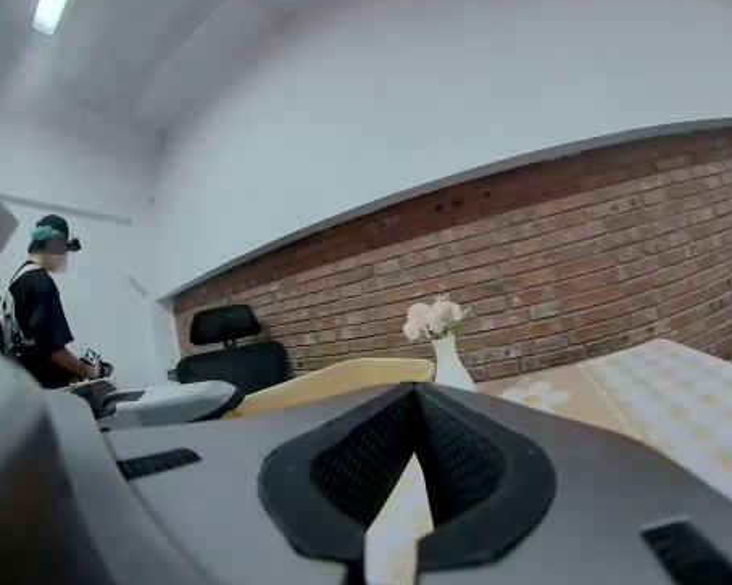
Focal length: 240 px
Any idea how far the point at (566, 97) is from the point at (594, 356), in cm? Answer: ~93.0 centimetres
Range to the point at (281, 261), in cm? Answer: ~128.9 centimetres
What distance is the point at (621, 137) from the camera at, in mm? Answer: ~442 millimetres
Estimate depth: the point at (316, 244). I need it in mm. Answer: ~1169 millimetres
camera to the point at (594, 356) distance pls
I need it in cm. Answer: ~62.0 centimetres
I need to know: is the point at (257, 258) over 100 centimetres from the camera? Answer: Yes
